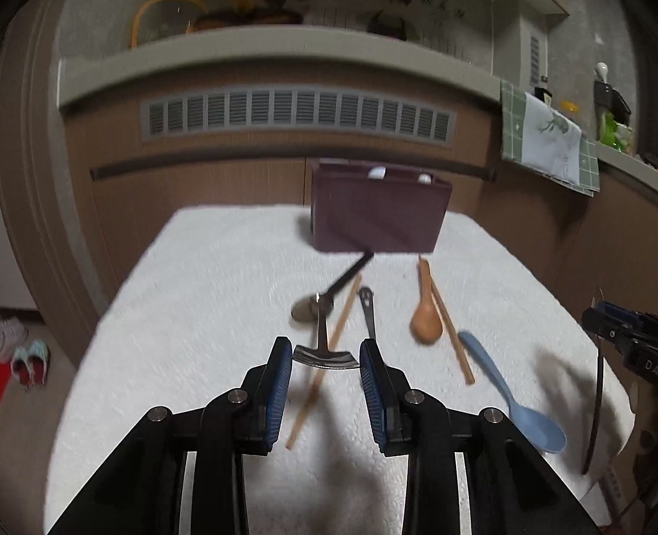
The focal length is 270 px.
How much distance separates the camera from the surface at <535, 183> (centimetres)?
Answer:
54.2 cm
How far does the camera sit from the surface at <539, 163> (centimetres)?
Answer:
46.8 cm
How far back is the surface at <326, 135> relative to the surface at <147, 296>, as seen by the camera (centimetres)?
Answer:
18.2 cm
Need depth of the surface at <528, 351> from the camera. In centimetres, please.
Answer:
21.8 cm
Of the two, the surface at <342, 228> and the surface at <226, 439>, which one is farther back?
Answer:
The surface at <342, 228>
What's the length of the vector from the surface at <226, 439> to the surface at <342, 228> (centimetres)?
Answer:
29.5 cm
